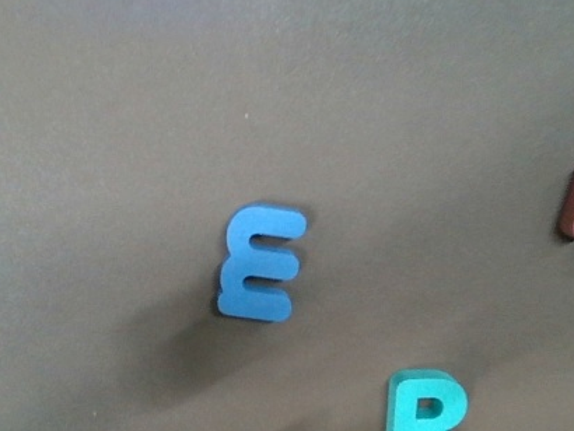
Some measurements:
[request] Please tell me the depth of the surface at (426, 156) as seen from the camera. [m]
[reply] The camera is 0.179m from the surface at (426, 156).
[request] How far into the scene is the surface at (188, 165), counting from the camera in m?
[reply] Its depth is about 0.172m.
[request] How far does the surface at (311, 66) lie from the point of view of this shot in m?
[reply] Somewhere near 0.171m.
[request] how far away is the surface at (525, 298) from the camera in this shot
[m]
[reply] That's 0.190m.
